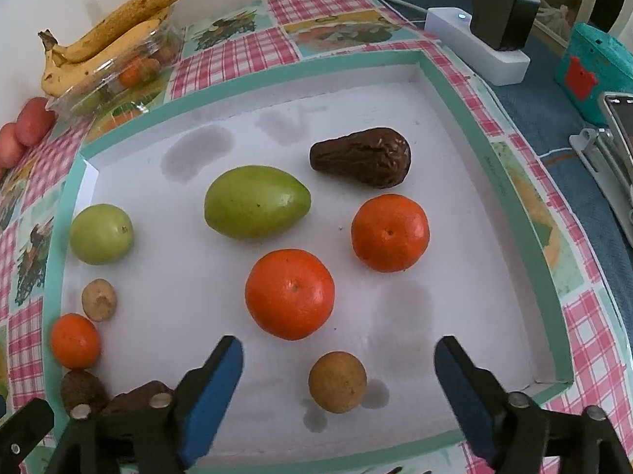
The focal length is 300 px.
**If I drag the power strip straight toward the small brown round fruit @ (338, 381), which way does it move in the image, right or left?
[A] right
[B] left**
[B] left

**If a robot that mixes up left and right were told to grab the one on the left in this view, which of the power strip or the small brown round fruit @ (338, 381) would it grab?
[A] the power strip
[B] the small brown round fruit**
[A] the power strip

**If a fog effect that thickens with distance were added to this image, which of the power strip or the small brown round fruit @ (338, 381) would look more washed out?
[A] the small brown round fruit
[B] the power strip**
[B] the power strip

**With equal real widths, which would appear narrower in the image: the power strip or the small brown round fruit @ (338, 381)?
[A] the small brown round fruit
[B] the power strip**
[B] the power strip

